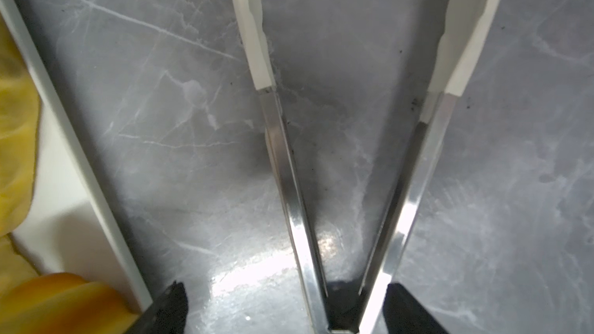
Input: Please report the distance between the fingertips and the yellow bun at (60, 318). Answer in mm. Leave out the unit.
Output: 95
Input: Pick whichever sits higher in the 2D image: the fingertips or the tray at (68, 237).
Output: the tray at (68, 237)
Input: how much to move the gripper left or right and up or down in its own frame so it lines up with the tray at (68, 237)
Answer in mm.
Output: 118 left; 20 down
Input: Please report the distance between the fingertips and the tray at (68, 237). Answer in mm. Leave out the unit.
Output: 130
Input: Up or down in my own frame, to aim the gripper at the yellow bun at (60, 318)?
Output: down
